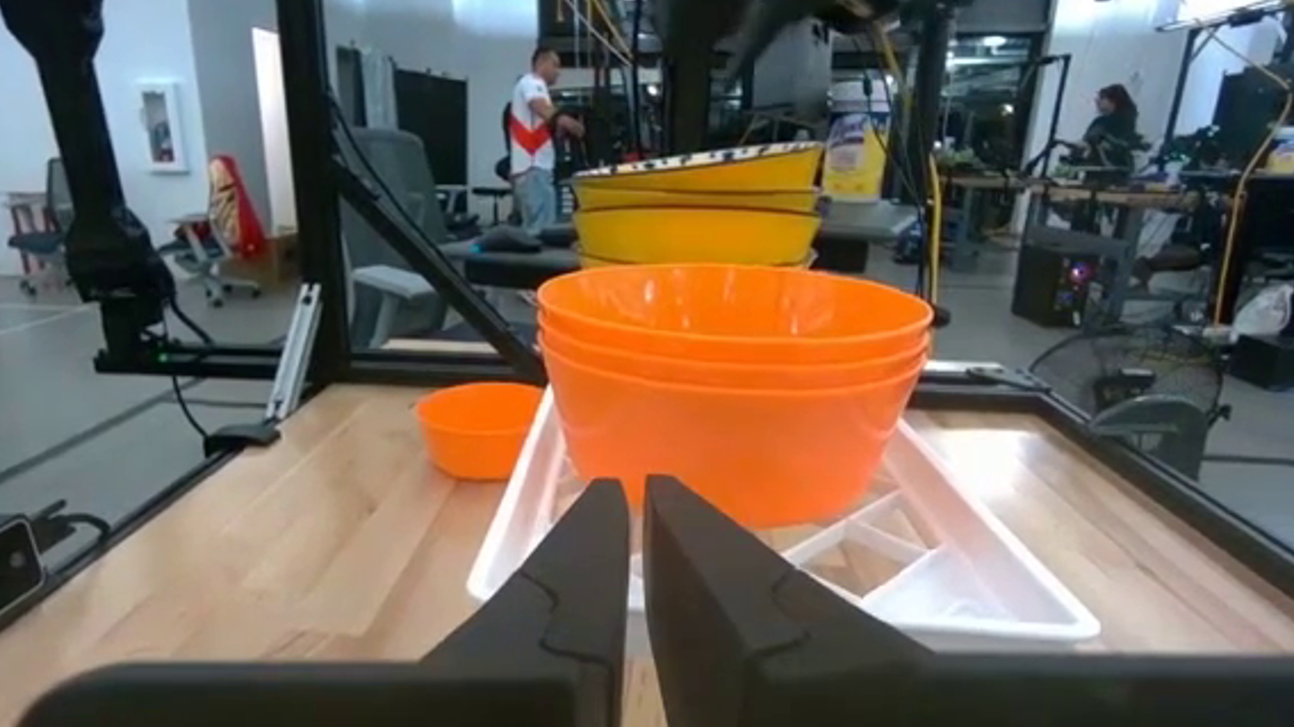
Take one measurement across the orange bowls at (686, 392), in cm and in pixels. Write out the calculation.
Actual size ≈ 9.3 cm
Edge pixels: (554, 385), (904, 404)
Apparent size = √((904 - 554)² + (404 - 385)²) = 351 px
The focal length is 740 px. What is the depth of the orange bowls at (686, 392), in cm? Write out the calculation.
Distance from the camera = focal length × actual size / apparent size = 740 × 9.3 / 351 = 19.6 cm
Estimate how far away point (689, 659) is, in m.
0.078
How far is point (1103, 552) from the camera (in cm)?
47.9
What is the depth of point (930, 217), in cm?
132.3
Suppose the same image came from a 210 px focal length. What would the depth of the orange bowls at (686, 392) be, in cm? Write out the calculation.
Distance from the camera = focal length × actual size / apparent size = 210 × 9.3 / 351 = 5.6 cm
